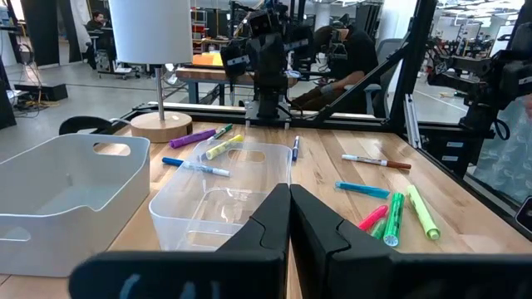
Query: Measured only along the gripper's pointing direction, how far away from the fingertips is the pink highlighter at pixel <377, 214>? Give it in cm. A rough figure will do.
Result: 23 centimeters
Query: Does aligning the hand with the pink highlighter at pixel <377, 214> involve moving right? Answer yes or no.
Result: yes
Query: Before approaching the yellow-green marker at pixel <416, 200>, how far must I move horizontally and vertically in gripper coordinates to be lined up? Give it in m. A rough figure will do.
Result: 0.22 meters to the right / 0.15 meters down
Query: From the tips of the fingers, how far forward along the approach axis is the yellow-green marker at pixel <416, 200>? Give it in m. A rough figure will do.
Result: 0.27 meters
